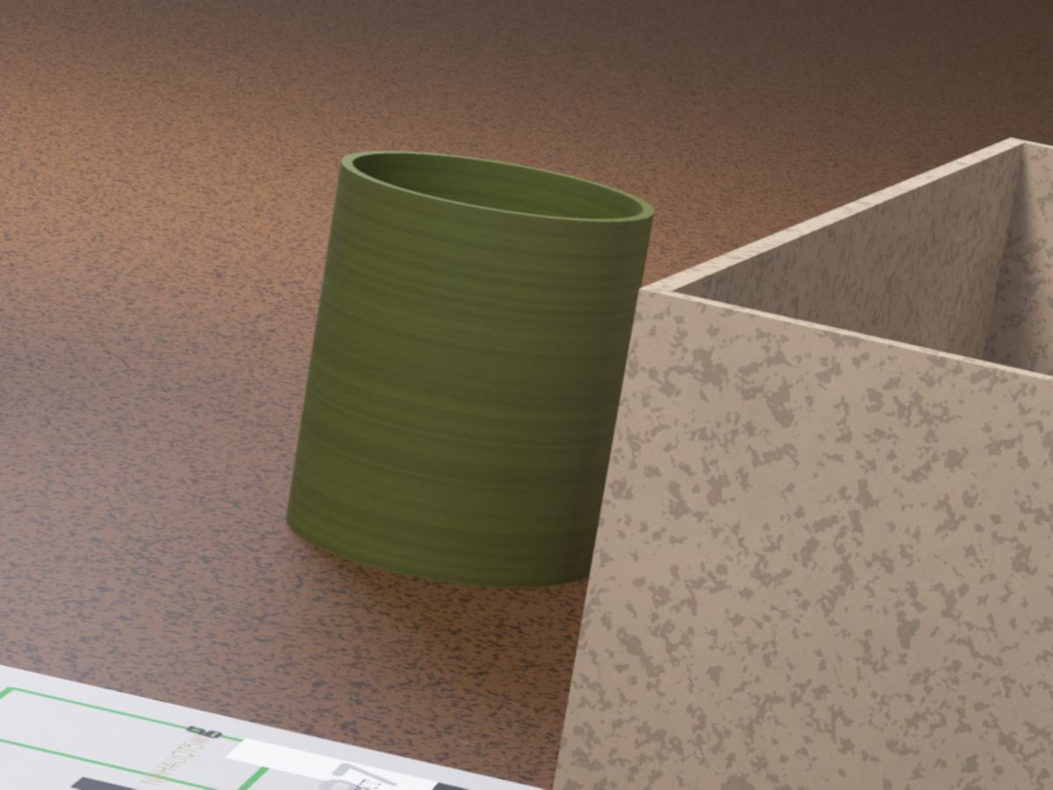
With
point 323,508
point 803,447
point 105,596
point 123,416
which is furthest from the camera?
point 123,416

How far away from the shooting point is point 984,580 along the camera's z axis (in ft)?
2.483

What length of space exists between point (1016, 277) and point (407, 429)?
0.239m

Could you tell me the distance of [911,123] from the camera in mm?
2114

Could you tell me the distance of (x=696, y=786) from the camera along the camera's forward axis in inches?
30.87

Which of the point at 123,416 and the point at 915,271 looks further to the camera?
the point at 123,416

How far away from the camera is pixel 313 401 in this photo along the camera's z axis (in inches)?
39.35

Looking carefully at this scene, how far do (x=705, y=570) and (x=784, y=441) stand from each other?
0.033 metres

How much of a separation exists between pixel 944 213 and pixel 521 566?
157 millimetres

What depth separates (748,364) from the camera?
76.7 cm

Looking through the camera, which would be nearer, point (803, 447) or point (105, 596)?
point (803, 447)

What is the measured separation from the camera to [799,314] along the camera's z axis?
891mm

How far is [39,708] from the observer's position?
63.6 cm

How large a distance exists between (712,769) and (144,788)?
20.5cm

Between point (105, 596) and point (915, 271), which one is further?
point (915, 271)

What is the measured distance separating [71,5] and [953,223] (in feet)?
3.444

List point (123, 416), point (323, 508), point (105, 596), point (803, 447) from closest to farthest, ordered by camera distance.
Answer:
point (803, 447)
point (105, 596)
point (323, 508)
point (123, 416)

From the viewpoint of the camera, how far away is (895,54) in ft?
8.077

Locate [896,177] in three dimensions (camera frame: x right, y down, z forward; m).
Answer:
(0.187, -0.110, 1.884)

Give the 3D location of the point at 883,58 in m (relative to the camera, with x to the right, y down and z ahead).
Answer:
(0.233, -0.220, 2.428)

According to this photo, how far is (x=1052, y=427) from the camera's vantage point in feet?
2.453

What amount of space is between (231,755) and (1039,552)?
0.200m

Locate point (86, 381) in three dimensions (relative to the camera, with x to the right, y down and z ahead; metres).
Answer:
(-0.135, -0.004, 1.143)
